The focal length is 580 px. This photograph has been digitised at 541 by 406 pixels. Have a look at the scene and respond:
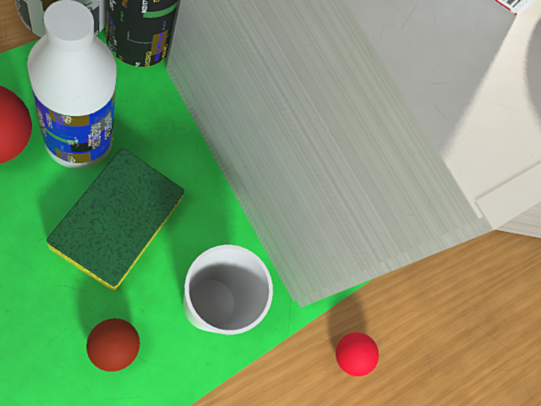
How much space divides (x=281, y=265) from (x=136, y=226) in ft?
0.45

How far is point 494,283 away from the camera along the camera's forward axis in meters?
0.62

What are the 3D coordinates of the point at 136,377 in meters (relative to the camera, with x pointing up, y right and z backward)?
(-0.149, -0.114, -0.491)

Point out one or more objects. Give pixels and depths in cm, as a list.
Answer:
- bottle (73, 86): 39.9 cm
- sponge (116, 219): 49.8 cm
- ball (357, 353): 51.3 cm

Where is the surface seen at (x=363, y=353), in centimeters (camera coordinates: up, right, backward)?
(-13.4, 8.3, -51.3)

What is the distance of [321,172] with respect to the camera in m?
0.40

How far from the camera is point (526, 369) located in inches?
23.55

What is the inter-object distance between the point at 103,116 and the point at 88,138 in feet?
0.10

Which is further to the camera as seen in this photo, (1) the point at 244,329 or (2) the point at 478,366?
(2) the point at 478,366

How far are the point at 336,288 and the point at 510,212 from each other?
0.656ft

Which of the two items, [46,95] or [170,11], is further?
[170,11]

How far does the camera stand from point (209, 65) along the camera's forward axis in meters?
0.48

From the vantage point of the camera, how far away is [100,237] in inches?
19.29

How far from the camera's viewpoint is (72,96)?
405 mm

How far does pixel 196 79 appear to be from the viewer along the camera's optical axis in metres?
0.52

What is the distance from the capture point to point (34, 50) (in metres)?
0.40

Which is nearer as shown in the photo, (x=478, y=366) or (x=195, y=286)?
(x=195, y=286)

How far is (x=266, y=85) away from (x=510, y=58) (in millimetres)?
165
